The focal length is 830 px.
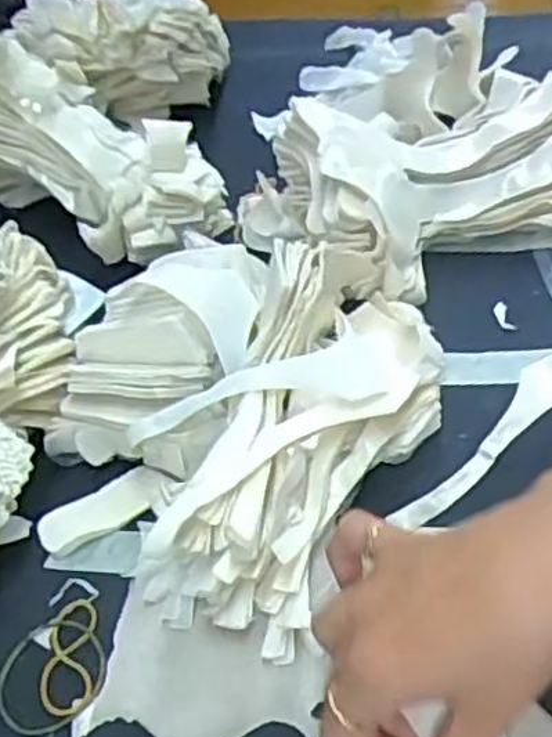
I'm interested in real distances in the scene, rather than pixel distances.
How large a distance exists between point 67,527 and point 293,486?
12.4 cm

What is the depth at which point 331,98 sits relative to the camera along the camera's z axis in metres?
0.65

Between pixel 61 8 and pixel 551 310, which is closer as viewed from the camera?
pixel 551 310

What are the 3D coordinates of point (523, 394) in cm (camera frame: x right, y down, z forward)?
(13.4, 1.4, 43.7)

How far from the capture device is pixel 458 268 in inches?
20.16

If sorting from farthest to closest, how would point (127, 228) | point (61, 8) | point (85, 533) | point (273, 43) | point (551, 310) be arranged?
point (273, 43) → point (61, 8) → point (127, 228) → point (551, 310) → point (85, 533)

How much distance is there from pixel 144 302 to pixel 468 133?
0.23 meters

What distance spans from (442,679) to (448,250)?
1.049ft

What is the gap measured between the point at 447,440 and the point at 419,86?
0.948 feet

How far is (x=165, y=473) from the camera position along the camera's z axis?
0.44 metres

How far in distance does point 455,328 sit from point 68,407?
215 millimetres

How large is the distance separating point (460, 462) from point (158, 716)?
0.19 metres

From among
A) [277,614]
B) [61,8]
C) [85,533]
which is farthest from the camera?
[61,8]

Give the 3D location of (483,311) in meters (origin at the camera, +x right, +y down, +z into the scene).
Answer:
(0.122, -0.032, 0.484)

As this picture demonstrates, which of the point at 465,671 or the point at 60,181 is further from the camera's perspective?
the point at 60,181

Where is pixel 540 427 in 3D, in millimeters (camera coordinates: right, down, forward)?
(139, 31, 422)

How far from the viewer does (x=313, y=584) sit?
37.5 centimetres

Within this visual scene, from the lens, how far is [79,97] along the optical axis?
24.39 inches

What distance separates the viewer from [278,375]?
1.278 feet

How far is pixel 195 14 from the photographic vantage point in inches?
23.86

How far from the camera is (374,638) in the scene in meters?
0.27

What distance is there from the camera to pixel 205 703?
1.166 feet

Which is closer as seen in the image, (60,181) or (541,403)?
(541,403)
